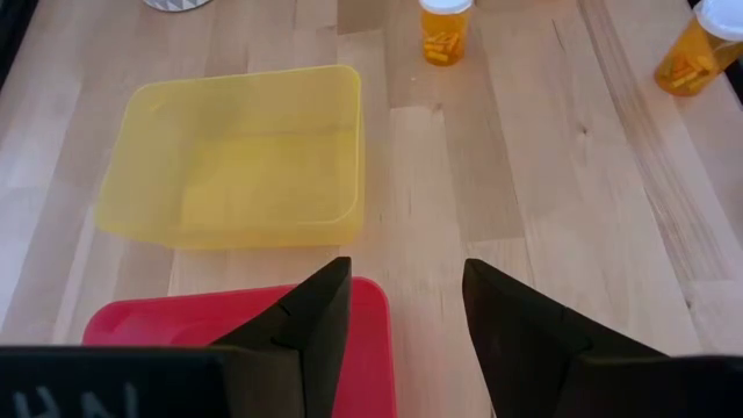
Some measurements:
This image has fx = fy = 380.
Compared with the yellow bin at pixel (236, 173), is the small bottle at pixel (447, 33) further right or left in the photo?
Right.
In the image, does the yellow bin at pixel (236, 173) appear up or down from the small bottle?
Down.
